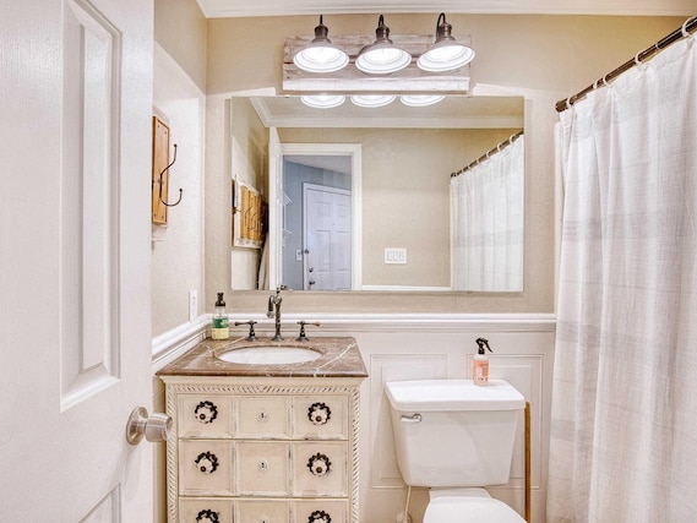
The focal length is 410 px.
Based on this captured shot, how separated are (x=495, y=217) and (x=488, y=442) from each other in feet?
3.13

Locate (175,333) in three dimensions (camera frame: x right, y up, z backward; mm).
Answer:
(-626, -262, -1476)

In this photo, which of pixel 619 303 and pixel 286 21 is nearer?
pixel 619 303

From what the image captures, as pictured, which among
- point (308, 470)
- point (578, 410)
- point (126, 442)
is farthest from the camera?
point (578, 410)

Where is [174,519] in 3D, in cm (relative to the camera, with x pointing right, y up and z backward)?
(-58, -86, -135)

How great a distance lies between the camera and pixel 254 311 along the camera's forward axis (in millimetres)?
1869

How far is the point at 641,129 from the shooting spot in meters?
1.37

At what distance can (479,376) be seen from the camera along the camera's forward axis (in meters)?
1.72

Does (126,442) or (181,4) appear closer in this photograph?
(126,442)

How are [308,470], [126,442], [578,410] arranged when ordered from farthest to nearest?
[578,410]
[308,470]
[126,442]

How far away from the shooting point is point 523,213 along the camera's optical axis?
1.90 metres

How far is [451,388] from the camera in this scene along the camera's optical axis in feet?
5.46

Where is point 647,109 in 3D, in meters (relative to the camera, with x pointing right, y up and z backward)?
(0.95, 0.48, -1.36)

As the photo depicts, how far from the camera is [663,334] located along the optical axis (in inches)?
49.2

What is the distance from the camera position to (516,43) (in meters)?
1.88

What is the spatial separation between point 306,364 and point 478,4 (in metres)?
1.70

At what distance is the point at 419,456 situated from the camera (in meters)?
1.55

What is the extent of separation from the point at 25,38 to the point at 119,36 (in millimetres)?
223

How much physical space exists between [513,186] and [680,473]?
118 cm

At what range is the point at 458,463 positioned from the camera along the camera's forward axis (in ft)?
5.09

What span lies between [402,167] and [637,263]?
0.96 metres

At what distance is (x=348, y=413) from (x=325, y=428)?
90mm

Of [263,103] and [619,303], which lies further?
[263,103]
